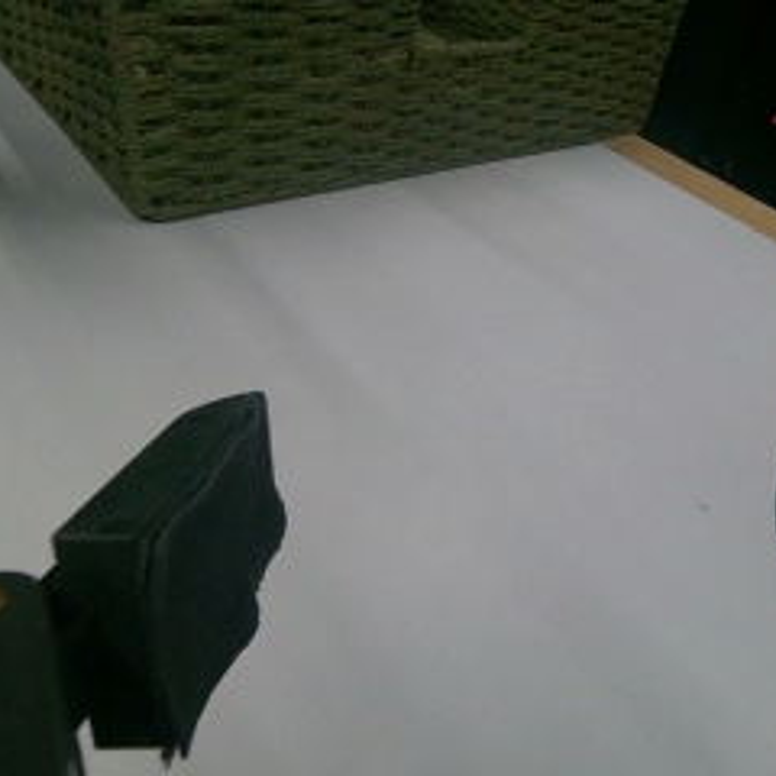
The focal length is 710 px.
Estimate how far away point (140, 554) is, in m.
0.062
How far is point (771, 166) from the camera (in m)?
1.626
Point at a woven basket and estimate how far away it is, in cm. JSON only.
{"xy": [234, 105], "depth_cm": 31.9}
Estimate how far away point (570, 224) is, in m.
0.397
